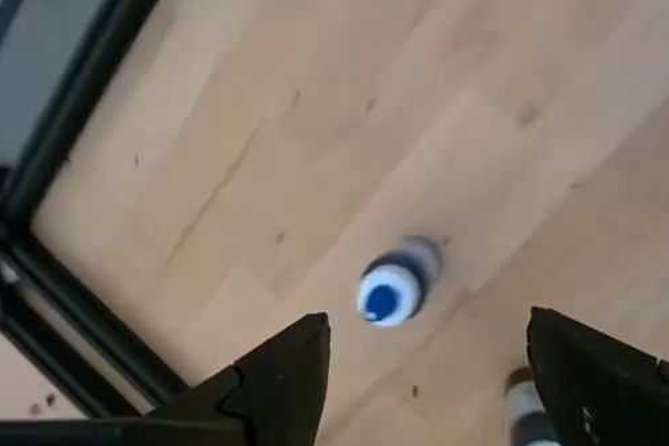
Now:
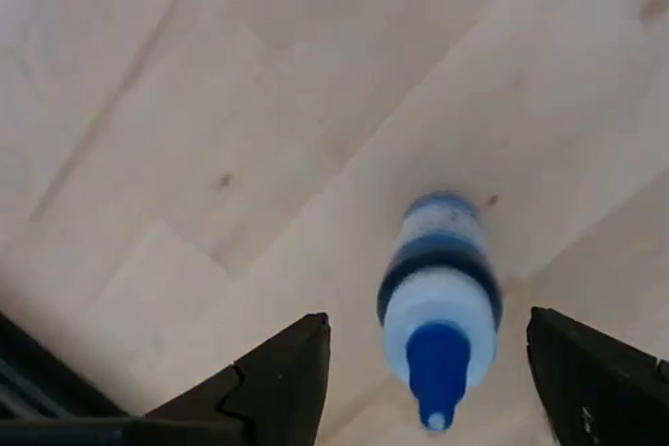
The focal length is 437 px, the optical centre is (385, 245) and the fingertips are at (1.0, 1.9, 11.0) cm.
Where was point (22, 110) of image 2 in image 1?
[162, 200]
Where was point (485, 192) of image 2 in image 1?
[441, 235]
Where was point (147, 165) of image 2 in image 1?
[233, 229]
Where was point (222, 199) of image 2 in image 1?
[278, 249]
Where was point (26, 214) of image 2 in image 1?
[158, 264]
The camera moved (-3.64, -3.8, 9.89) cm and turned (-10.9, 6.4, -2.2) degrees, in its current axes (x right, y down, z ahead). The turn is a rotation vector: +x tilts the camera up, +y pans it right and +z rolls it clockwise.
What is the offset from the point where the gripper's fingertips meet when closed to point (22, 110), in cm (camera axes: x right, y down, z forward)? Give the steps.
Same point in image 1: (162, 200)
Lens distortion: small
Corrected for the turn = (162, 200) rotated by (10.9, -6.4, 2.2) degrees = (89, 96)
Parallax in x = 89 - 22 = 67 px
Pixels from centre = 89 - 385 = -296 px
Depth = (focal length * move right - pixels from centre * move ahead) / parallax = (437 * (-3.64) - (-296) * 9.89) / 67 = (-1590.68 - (-2927.44)) / 67 = 1336.76 / 67 = 20.0 cm
Right of the camera ~ -16.9 cm
Down from the camera ~ -6.2 cm
From the fingertips = (right, down, depth) - fingertips = (-16.9, -6.2, 20.0) - (1.0, 1.9, 11.0) = (-17.9, -8.1, 9.0) cm
Between the fingers? no
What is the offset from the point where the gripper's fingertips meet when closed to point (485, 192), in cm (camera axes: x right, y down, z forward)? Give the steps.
Same point in image 1: (441, 235)
Lens distortion: small
Corrected for the turn = (441, 235) rotated by (10.9, -6.4, 2.2) degrees = (394, 152)
Parallax in x = 394 - 485 = -91 px
Pixels from centre = 394 - 385 = 9 px
Depth = (focal length * move right - pixels from centre * move ahead) / parallax = (437 * (-3.64) - 9 * 9.89) / (-91) = (-1590.68 - 89.01) / (-91) = -1679.69 / (-91) = 18.5 cm
Right of the camera = (x - centre x) * depth / focal length = (485 - 385) * 18.5 / 437 = 4.2 cm
Down from the camera = (y - centre y) * depth / focal length = (192 - 245) * 18.5 / 437 = -2.2 cm
From the fingertips = (right, down, depth) - fingertips = (4.2, -2.2, 18.5) - (1.0, 1.9, 11.0) = (3.2, -4.1, 7.5) cm
Between the fingers? no
